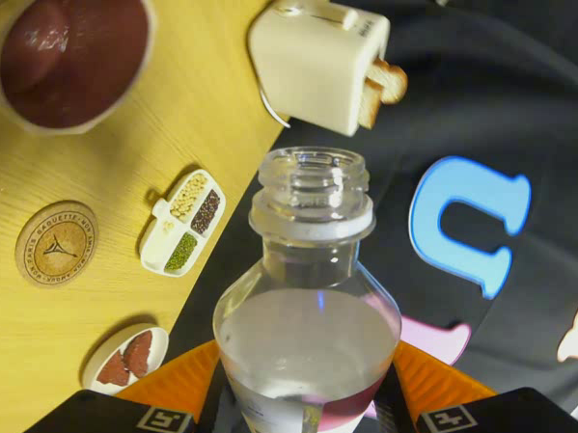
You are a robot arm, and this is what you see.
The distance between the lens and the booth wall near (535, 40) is 60.1 centimetres.
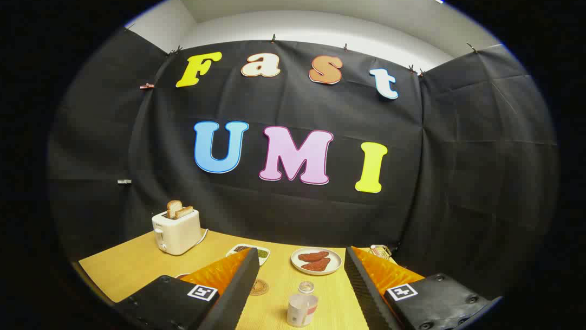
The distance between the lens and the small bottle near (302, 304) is 23.9 centimetres.
